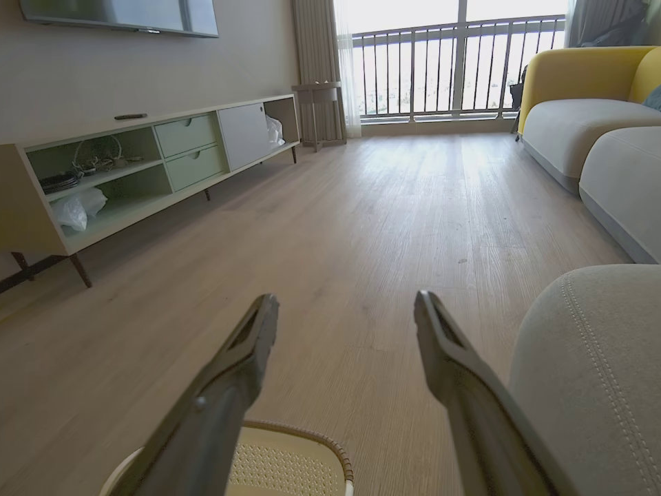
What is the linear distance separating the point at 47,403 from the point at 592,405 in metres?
1.01

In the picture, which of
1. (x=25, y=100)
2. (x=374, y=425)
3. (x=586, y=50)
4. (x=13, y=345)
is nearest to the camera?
(x=374, y=425)

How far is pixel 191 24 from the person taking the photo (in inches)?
71.92

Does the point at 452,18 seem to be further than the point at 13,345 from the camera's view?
Yes

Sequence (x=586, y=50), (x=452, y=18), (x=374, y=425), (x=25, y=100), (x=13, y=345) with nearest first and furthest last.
(x=374, y=425) → (x=13, y=345) → (x=25, y=100) → (x=586, y=50) → (x=452, y=18)

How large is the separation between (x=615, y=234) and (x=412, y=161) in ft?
4.75

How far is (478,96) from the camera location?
3.07 metres

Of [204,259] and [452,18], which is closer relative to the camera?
[204,259]

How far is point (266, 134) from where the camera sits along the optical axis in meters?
2.08

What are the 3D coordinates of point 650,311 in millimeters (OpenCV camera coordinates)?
(324, 65, 326)

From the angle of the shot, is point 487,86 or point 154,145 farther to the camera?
point 487,86

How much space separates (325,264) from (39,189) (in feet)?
2.88

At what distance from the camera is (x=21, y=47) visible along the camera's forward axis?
47.29 inches

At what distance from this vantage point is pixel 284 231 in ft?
4.85

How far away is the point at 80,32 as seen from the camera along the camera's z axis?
1.39 meters

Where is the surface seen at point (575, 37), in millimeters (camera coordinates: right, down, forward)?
(1908, -1639, 2516)

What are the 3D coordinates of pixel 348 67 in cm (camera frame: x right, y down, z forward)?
(16.1, -161.3, 304.0)

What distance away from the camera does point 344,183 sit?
78.93 inches

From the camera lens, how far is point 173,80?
1851 millimetres

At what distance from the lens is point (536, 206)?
143.8 cm

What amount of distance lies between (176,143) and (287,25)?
2063 millimetres

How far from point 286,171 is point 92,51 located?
3.997 ft

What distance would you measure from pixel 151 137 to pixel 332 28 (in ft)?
7.10
